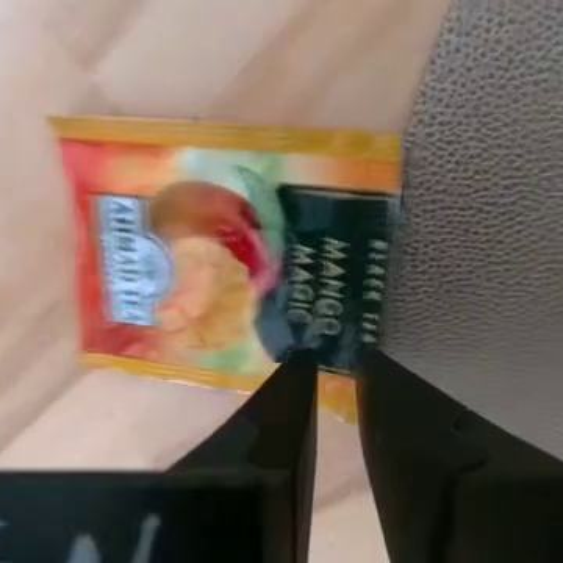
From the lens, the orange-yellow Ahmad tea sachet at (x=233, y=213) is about 10.6cm away.
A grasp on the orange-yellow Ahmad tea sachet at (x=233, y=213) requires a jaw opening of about 7.2cm.
